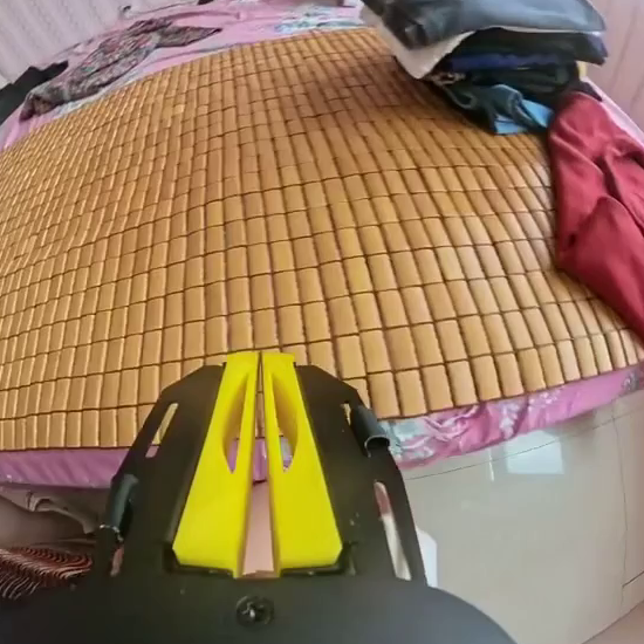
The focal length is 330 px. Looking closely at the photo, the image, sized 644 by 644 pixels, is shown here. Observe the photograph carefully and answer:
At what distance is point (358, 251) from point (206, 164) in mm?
278

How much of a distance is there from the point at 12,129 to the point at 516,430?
154.1 centimetres

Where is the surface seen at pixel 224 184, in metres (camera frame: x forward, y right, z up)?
(0.413, -0.126, 0.190)

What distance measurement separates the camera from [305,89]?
517mm

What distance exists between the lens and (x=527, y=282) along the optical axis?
33.5 cm

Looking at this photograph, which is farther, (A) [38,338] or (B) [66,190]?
(B) [66,190]

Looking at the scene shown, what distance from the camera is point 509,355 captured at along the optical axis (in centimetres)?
30.2

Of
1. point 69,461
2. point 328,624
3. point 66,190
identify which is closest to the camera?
point 328,624

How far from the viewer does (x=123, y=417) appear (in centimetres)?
28.3

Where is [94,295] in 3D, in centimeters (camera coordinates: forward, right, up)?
(35.2, -29.0, 4.1)

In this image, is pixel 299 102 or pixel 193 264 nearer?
pixel 193 264

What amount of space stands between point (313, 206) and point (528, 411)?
1.078 ft

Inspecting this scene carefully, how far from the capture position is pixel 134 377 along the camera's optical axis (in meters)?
0.302

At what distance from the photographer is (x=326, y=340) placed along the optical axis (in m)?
0.315

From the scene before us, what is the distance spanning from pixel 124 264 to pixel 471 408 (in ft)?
1.422

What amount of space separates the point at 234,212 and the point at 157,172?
0.624 ft

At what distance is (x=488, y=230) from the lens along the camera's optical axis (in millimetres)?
365

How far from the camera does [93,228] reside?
1.336 feet

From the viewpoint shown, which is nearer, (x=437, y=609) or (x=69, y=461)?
(x=437, y=609)

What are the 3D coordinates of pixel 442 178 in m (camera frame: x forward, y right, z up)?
(0.401, 0.162, 0.186)

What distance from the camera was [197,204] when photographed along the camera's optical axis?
15.79 inches

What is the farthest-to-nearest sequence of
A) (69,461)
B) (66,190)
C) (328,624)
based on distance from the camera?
1. (66,190)
2. (69,461)
3. (328,624)

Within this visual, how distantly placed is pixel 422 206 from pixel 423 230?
37 millimetres
